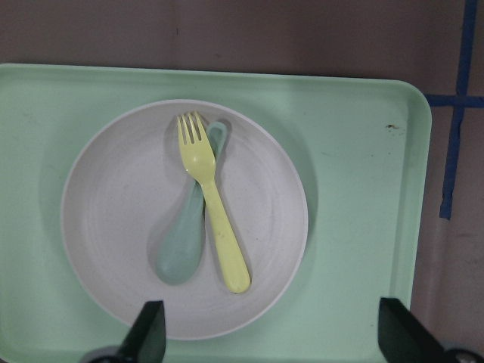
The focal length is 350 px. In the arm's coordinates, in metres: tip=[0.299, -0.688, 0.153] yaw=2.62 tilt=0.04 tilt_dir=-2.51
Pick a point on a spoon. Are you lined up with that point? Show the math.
Spoon: at (178, 255)
Spot straight below the gripper: (255, 233)
Offset right in the picture ~ -0.068 m
Offset up in the picture ~ -0.017 m
Picture right, in the arm's axes = (cos(yaw), sin(yaw)) = (cos(2.62), sin(2.62)) = (-0.867, 0.498)
Picture up, in the arm's axes = (-sin(yaw), cos(yaw)) = (-0.498, -0.867)
Move = offset right * picture right + offset up * picture up = -0.068 * (-0.867, 0.498) + (-0.017) * (-0.498, -0.867) = (0.067, -0.019) m
Target = tip + move = (0.299, -0.688) + (0.067, -0.019) = (0.366, -0.707) m
Length of the move = sqrt(0.067**2 + (-0.019)**2) = 0.070 m
Lined up (within 0.02 m)? 0.070 >= 0.02, so no
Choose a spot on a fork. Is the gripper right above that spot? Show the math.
Fork: at (195, 150)
Spot straight below the gripper: (255, 233)
Offset right in the picture ~ -0.047 m
Offset up in the picture ~ 0.074 m
Picture right, in the arm's axes = (cos(yaw), sin(yaw)) = (cos(2.62), sin(2.62)) = (-0.867, 0.498)
Picture up, in the arm's axes = (-sin(yaw), cos(yaw)) = (-0.498, -0.867)
Move = offset right * picture right + offset up * picture up = -0.047 * (-0.867, 0.498) + 0.074 * (-0.498, -0.867) = (0.004, -0.088) m
Target = tip + move = (0.299, -0.688) + (0.004, -0.088) = (0.303, -0.776) m
Length of the move = sqrt(0.004**2 + (-0.088)**2) = 0.088 m
Lined up (within 0.02 m)? 0.088 >= 0.02, so no
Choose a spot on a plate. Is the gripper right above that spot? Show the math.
Plate: at (126, 184)
Spot straight below the gripper: (255, 233)
Offset right in the picture ~ -0.110 m
Offset up in the picture ~ 0.046 m
Picture right, in the arm's axes = (cos(yaw), sin(yaw)) = (cos(2.62), sin(2.62)) = (-0.867, 0.498)
Picture up, in the arm's axes = (-sin(yaw), cos(yaw)) = (-0.498, -0.867)
Move = offset right * picture right + offset up * picture up = -0.110 * (-0.867, 0.498) + 0.046 * (-0.498, -0.867) = (0.072, -0.095) m
Target = tip + move = (0.299, -0.688) + (0.072, -0.095) = (0.371, -0.783) m
Length of the move = sqrt(0.072**2 + (-0.095)**2) = 0.119 m
Lined up (within 0.02 m)? 0.119 >= 0.02, so no
